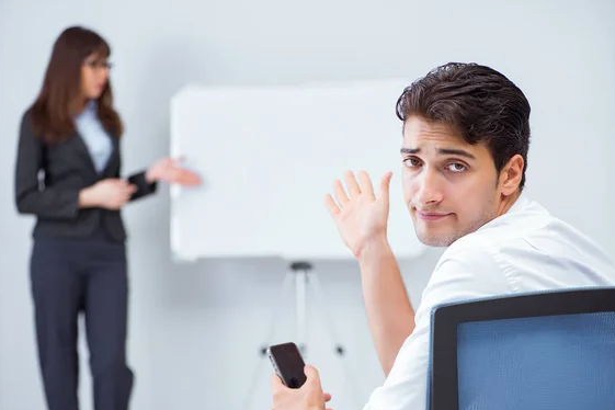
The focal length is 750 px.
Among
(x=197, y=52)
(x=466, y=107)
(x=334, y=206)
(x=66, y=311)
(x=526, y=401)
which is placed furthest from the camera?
(x=197, y=52)

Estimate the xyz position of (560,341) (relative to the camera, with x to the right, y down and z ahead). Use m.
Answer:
(0.27, 0.15, 0.80)

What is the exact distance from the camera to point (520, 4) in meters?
3.55

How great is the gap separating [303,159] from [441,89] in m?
2.19

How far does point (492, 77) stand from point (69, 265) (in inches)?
86.6

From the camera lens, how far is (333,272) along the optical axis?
3.56 meters

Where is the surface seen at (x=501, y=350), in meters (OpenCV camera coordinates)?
(0.20, 0.15, 0.79)

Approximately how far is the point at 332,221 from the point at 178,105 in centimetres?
85

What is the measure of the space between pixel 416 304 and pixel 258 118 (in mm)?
1183

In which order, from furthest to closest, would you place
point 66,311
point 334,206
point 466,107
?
point 66,311 > point 334,206 > point 466,107

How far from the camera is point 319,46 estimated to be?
3.54 meters

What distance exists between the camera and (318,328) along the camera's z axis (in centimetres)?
356

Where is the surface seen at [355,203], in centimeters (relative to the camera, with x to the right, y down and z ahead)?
(9, 0, 135)

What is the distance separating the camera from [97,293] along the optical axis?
2973 mm

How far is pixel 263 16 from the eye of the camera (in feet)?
11.7

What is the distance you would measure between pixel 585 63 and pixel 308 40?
1316mm

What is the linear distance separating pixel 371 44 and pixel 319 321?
133cm

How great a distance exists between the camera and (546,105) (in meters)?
3.54

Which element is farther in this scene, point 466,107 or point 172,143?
point 172,143

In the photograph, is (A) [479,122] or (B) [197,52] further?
(B) [197,52]

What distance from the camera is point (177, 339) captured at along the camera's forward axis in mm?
3592

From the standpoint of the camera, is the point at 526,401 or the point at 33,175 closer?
the point at 526,401

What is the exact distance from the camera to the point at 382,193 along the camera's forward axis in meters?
1.32
